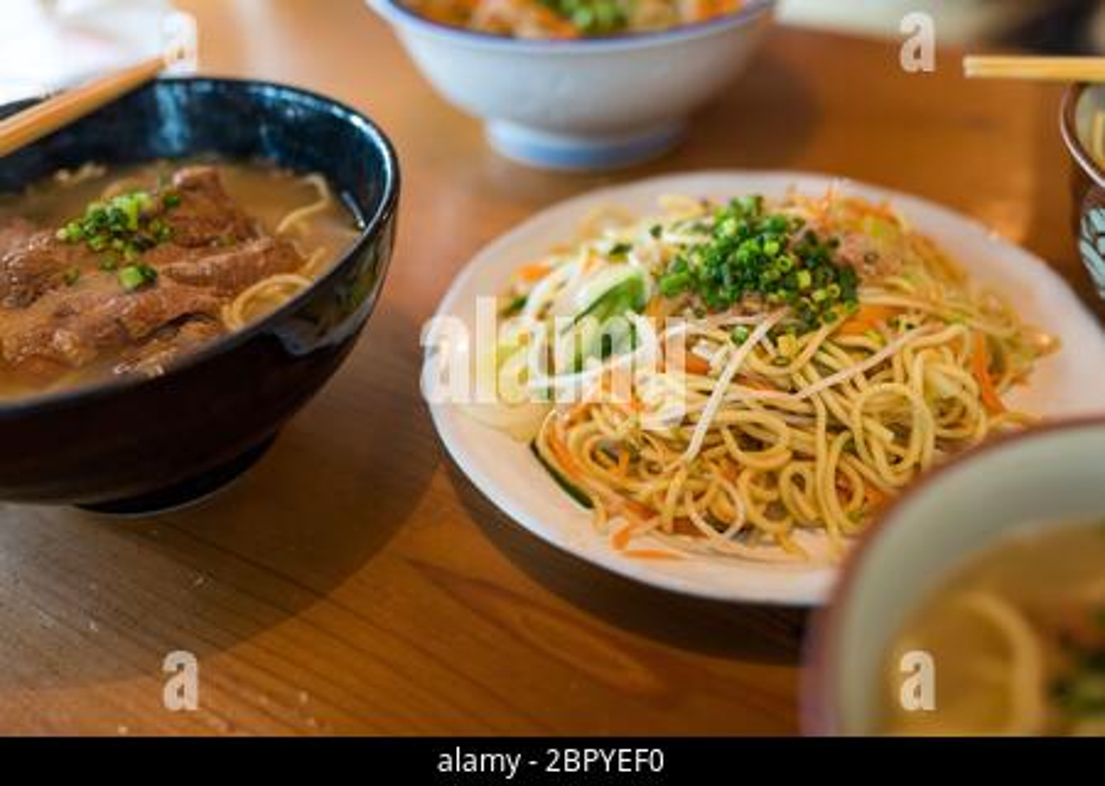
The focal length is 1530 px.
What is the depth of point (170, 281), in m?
0.551
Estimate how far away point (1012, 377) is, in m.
0.568
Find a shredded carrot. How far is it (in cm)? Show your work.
Position in the image: (985, 374)
Edge pixels: (976, 335), (993, 411)
Size in pixels = √((993 - 976)² + (411 - 335)²) = 78 px
Physical size ≈ 2.9 cm
Depth = focal length · physical size / size in pixels = 1530 · 2.9 / 78 = 56.9 cm
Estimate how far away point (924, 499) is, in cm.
40.9
